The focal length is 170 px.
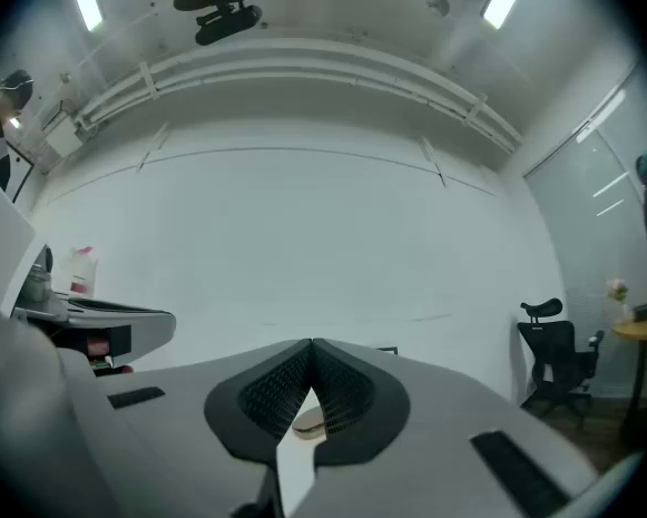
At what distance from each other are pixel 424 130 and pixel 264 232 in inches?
77.17

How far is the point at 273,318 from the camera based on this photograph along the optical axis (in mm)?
702

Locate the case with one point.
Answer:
(309, 419)

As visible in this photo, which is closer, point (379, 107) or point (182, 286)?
point (182, 286)

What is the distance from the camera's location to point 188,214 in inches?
30.18

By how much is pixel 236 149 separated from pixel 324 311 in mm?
1162

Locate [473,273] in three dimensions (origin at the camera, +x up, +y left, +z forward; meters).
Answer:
(-0.108, -1.034, 0.945)

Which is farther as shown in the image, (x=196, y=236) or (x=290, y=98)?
(x=290, y=98)

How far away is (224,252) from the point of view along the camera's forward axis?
0.748 metres

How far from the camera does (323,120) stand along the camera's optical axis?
3.797 ft

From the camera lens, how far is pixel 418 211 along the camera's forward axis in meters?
1.009

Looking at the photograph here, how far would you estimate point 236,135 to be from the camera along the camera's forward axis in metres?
0.976

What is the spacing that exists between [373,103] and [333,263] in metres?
1.916

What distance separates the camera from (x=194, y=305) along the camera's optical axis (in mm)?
651

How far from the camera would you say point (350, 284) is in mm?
800

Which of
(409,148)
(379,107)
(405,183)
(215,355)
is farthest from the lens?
(379,107)

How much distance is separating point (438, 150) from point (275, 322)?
1.981 meters

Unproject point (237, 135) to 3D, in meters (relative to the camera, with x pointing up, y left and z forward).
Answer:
(0.907, 0.626, 0.977)
